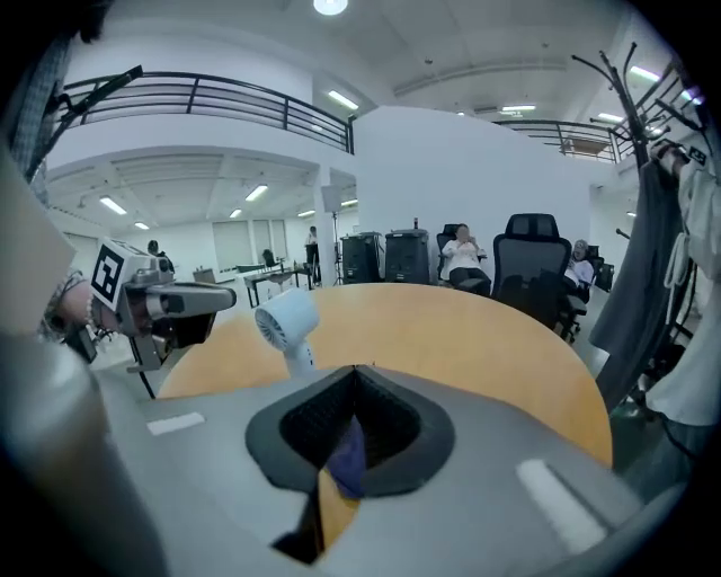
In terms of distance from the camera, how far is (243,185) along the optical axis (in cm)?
297.2

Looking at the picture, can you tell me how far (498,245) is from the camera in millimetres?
960

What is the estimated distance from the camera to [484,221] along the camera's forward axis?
1971 millimetres

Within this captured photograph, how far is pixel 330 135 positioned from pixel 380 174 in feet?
4.547

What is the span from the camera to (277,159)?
6.719 feet

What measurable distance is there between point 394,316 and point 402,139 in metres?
3.155

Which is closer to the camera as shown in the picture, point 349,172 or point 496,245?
point 496,245

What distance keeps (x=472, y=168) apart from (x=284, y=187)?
3.907m

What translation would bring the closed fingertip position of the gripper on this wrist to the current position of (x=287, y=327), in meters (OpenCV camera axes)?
(-0.073, -0.004, 0.071)

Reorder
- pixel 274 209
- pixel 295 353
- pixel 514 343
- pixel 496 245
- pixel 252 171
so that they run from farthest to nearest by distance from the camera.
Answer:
pixel 274 209
pixel 252 171
pixel 496 245
pixel 514 343
pixel 295 353

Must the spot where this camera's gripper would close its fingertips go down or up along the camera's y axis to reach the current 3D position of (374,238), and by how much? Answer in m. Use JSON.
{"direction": "up", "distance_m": 0.762}

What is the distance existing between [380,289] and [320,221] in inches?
93.80

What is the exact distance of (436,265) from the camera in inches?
97.83

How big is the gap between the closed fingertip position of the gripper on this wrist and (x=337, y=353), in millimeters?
255

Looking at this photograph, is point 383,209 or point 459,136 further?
point 383,209

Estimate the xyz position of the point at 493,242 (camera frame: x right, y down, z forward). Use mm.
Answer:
(938, -286, 990)

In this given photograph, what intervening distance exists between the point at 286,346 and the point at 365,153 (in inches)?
143.75

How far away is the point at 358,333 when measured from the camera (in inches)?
16.48

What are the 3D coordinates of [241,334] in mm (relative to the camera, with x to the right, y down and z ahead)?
(-334, 143, 414)

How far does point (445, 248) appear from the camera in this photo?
6.851 feet

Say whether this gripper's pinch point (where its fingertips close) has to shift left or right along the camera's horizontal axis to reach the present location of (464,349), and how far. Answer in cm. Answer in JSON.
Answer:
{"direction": "right", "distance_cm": 22.6}

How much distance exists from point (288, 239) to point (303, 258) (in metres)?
0.815

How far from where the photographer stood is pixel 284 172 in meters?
2.943

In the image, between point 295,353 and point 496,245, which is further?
point 496,245

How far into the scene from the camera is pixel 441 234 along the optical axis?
2.294 metres

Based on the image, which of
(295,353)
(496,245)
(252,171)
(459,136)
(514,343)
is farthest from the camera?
(252,171)

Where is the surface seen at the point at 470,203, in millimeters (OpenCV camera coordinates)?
(1564, -1137, 2024)
